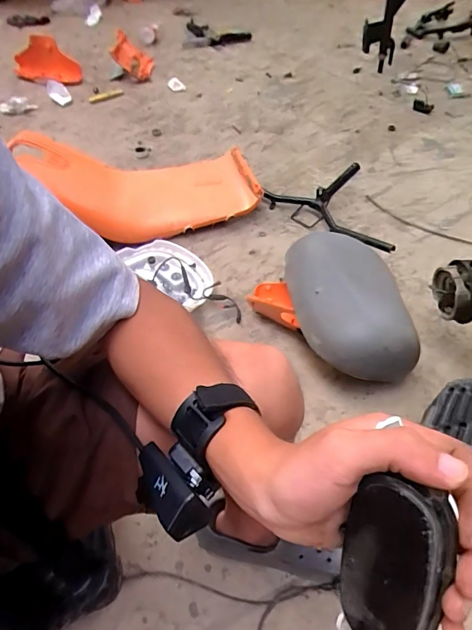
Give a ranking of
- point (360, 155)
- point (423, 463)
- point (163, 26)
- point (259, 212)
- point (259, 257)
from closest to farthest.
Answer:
point (423, 463) < point (259, 257) < point (259, 212) < point (360, 155) < point (163, 26)

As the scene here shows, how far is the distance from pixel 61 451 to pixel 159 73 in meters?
1.59

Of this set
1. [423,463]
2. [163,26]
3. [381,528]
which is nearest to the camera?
[423,463]

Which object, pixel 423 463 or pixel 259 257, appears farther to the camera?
pixel 259 257

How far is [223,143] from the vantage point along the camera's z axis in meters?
1.44

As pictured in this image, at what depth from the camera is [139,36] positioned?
1.84 meters

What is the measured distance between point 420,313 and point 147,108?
1.24 meters

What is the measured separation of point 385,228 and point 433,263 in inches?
6.54

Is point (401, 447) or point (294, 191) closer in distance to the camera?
point (401, 447)

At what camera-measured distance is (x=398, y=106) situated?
1.57 m

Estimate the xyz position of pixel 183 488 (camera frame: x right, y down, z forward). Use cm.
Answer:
(-3.5, 11.6, 28.0)

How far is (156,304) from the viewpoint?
366 mm

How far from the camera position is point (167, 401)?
1.047 ft

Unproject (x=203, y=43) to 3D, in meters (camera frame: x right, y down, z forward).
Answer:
(-0.136, -1.130, 1.753)

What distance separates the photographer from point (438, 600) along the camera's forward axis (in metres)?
0.20

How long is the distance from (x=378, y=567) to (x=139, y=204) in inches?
43.75

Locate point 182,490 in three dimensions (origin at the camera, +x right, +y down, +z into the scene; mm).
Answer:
(-35, 117, 280)

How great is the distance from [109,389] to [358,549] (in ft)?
0.84

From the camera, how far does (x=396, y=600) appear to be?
21.5cm

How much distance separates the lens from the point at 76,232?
32.6 cm

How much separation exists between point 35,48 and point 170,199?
3.284ft

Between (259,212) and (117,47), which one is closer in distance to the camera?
(259,212)

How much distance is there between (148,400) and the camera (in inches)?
13.13
